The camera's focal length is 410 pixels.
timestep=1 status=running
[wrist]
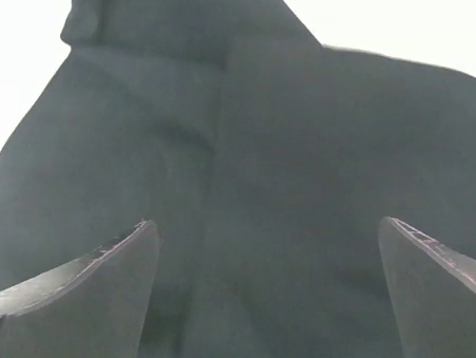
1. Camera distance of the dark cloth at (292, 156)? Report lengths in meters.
0.207 m
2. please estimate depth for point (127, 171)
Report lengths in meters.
0.221 m
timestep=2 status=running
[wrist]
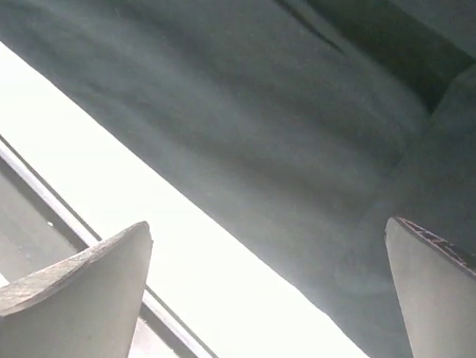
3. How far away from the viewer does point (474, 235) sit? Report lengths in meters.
0.169 m
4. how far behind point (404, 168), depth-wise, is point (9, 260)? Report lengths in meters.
0.230 m
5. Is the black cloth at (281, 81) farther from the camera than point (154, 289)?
No
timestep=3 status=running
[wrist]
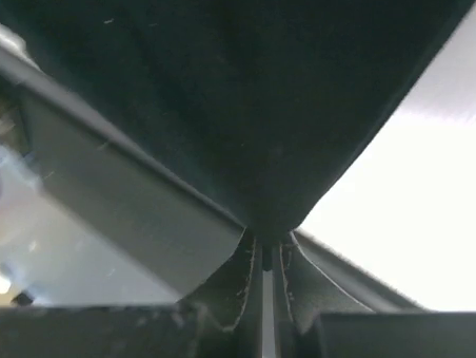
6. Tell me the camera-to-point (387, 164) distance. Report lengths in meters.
0.180 m
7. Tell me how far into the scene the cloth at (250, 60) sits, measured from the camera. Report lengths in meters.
0.193 m
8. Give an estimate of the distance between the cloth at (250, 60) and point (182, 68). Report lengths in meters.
0.043 m
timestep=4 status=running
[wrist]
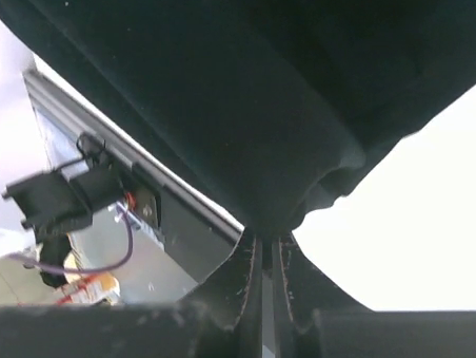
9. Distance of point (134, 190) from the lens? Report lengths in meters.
0.616 m
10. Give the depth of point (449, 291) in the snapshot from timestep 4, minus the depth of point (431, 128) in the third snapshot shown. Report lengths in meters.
0.124 m
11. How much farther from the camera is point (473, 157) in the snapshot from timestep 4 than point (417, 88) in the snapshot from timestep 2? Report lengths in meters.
0.077 m
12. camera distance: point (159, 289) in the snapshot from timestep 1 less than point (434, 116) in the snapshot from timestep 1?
No
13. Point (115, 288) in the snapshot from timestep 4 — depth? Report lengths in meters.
0.932 m
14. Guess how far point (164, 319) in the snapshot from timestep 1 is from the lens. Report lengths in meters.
0.229 m
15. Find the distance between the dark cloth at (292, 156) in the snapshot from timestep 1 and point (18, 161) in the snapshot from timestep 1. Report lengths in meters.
0.146 m
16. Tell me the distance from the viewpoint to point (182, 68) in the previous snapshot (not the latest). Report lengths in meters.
0.218 m
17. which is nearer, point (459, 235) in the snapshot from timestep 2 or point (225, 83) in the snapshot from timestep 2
Point (459, 235) in the snapshot from timestep 2
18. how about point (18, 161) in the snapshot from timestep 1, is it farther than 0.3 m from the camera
No
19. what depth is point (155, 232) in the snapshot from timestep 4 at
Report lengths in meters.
0.625 m
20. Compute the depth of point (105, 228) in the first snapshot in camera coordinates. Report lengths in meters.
0.226 m
